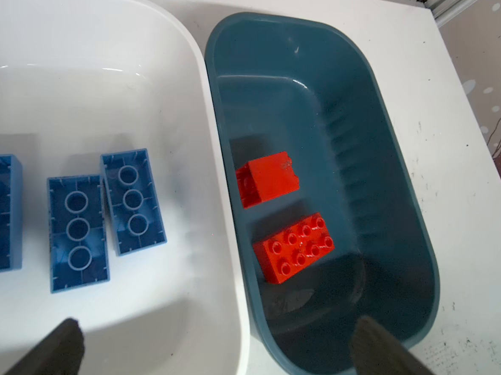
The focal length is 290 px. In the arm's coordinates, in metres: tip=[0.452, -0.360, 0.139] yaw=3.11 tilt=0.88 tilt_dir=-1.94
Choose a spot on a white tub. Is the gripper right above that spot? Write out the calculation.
White tub: at (31, 51)
Spot straight below the gripper: (149, 304)
Gap right in the picture ≈ -0.096 m
Gap up in the picture ≈ 0.156 m
Picture right, in the arm's axes = (cos(yaw), sin(yaw)) = (cos(3.11), sin(3.11)) = (-1.000, 0.032)
Picture up, in the arm's axes = (-sin(yaw), cos(yaw)) = (-0.032, -1.000)
Move = gap right × picture right + gap up × picture up = -0.096 × (-1.000, 0.032) + 0.156 × (-0.032, -1.000) = (0.091, -0.159) m
New position = tip + move = (0.452, -0.360) + (0.091, -0.159) = (0.543, -0.519) m
Length of the move = √(0.091² + (-0.159)²) = 0.183 m
Lined up (within 0.02 m)? 0.183 ≥ 0.02, so no
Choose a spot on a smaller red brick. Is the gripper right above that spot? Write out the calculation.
Smaller red brick: at (268, 179)
Spot straight below the gripper: (149, 304)
Gap right in the picture ≈ 0.081 m
Gap up in the picture ≈ 0.084 m
Picture right, in the arm's axes = (cos(yaw), sin(yaw)) = (cos(3.11), sin(3.11)) = (-1.000, 0.032)
Picture up, in the arm's axes = (-sin(yaw), cos(yaw)) = (-0.032, -1.000)
Move = gap right × picture right + gap up × picture up = 0.081 × (-1.000, 0.032) + 0.084 × (-0.032, -1.000) = (-0.084, -0.081) m
New position = tip + move = (0.452, -0.360) + (-0.084, -0.081) = (0.368, -0.441) m
Length of the move = √((-0.084)² + (-0.081)²) = 0.117 m
Lined up (within 0.02 m)? 0.117 ≥ 0.02, so no
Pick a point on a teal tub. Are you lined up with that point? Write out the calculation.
Teal tub: at (317, 51)
Spot straight below the gripper: (149, 304)
Gap right in the picture ≈ 0.136 m
Gap up in the picture ≈ 0.203 m
Picture right, in the arm's axes = (cos(yaw), sin(yaw)) = (cos(3.11), sin(3.11)) = (-1.000, 0.032)
Picture up, in the arm's axes = (-sin(yaw), cos(yaw)) = (-0.032, -1.000)
Move = gap right × picture right + gap up × picture up = 0.136 × (-1.000, 0.032) + 0.203 × (-0.032, -1.000) = (-0.142, -0.199) m
New position = tip + move = (0.452, -0.360) + (-0.142, -0.199) = (0.310, -0.559) m
Length of the move = √((-0.142)² + (-0.199)²) = 0.244 m
Lined up (within 0.02 m)? 0.244 ≥ 0.02, so no
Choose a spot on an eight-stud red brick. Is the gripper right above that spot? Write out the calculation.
Eight-stud red brick: at (294, 246)
Spot straight below the gripper: (149, 304)
Gap right in the picture ≈ 0.111 m
Gap up in the picture ≈ 0.038 m
Picture right, in the arm's axes = (cos(yaw), sin(yaw)) = (cos(3.11), sin(3.11)) = (-1.000, 0.032)
Picture up, in the arm's axes = (-sin(yaw), cos(yaw)) = (-0.032, -1.000)
Move = gap right × picture right + gap up × picture up = 0.111 × (-1.000, 0.032) + 0.038 × (-0.032, -1.000) = (-0.112, -0.034) m
New position = tip + move = (0.452, -0.360) + (-0.112, -0.034) = (0.340, -0.394) m
Length of the move = √((-0.112)² + (-0.034)²) = 0.117 m
Lined up (within 0.02 m)? 0.117 ≥ 0.02, so no
